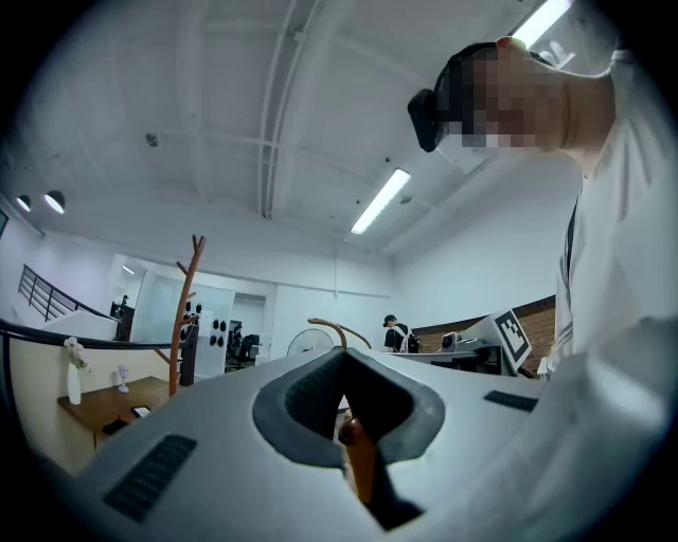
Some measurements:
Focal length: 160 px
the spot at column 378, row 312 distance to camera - 10.4 feet.
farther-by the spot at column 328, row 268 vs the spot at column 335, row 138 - 4.5 feet.
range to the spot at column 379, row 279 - 11.3 feet.
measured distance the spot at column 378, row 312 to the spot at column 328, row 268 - 4.5 feet.
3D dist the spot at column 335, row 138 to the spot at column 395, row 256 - 9.1 feet.
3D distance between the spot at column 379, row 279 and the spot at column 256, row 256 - 8.2 feet.
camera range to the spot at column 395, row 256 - 12.1 feet.
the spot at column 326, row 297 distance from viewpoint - 9.4 feet.
